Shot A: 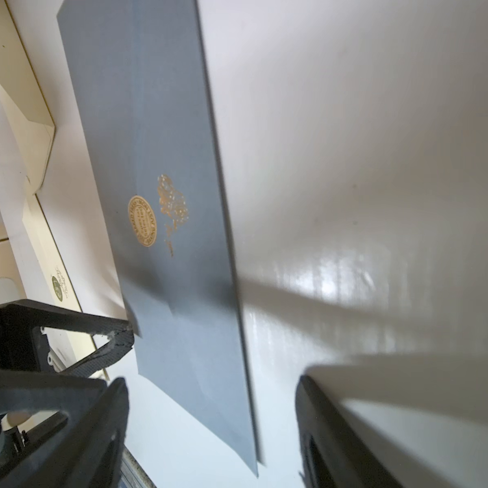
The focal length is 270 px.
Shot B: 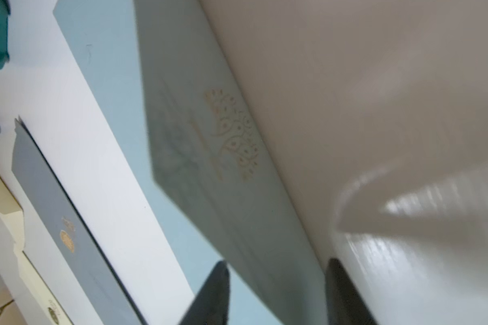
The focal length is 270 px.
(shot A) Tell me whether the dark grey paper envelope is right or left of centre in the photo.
Left
